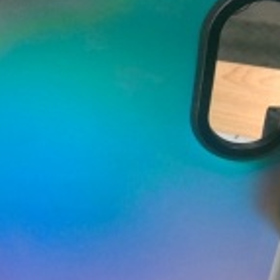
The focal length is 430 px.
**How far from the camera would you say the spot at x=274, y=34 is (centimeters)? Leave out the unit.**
153.7

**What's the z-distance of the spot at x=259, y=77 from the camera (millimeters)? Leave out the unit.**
394

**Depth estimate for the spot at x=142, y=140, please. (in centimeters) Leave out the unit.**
7.2

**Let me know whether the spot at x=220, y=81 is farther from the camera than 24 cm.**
Yes.

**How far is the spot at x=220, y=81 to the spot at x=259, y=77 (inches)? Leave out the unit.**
1.3

